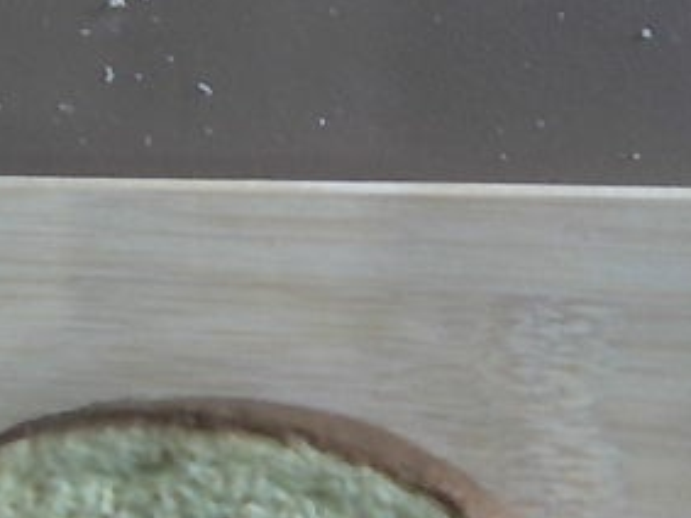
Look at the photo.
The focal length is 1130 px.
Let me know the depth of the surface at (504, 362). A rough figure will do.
176mm
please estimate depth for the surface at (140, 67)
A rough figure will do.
205mm
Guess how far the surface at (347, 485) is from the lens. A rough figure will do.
161mm
